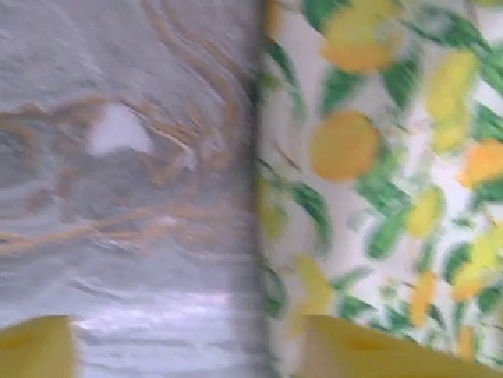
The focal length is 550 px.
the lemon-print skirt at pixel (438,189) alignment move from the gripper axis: 0.086 metres to the right and 0.024 metres down.
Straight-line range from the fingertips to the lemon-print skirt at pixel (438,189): 0.129 metres.
